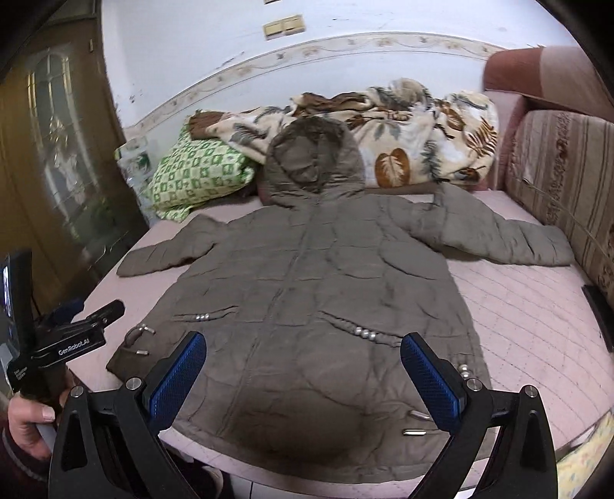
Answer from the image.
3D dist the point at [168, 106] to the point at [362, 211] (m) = 1.165
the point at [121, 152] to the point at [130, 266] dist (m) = 0.743
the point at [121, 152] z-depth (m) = 0.843
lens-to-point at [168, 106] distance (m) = 0.890
